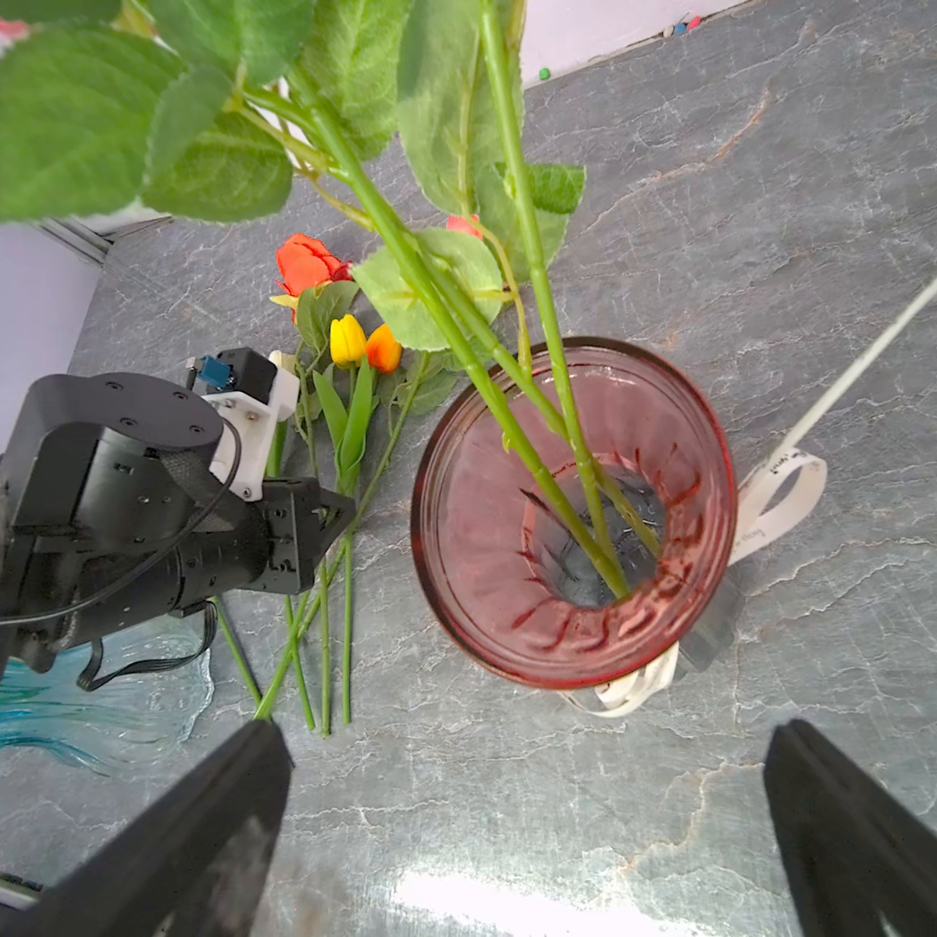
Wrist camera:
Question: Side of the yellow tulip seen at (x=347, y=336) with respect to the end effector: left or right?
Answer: left

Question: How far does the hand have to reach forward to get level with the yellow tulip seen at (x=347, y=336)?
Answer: 40.9cm

